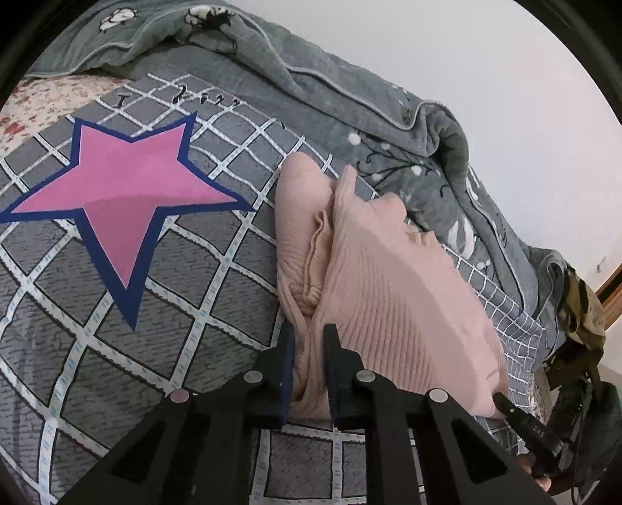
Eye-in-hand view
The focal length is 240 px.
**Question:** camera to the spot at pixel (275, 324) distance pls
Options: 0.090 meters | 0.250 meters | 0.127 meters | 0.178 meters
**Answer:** 0.127 meters

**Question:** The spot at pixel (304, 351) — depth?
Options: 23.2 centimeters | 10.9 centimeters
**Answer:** 10.9 centimeters

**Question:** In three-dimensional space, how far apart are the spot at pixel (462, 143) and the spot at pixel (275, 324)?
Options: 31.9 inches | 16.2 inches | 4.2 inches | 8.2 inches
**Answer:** 16.2 inches

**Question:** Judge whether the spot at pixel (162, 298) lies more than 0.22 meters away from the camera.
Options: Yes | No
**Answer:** No

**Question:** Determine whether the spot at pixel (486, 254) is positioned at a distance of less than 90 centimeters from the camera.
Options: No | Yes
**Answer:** Yes

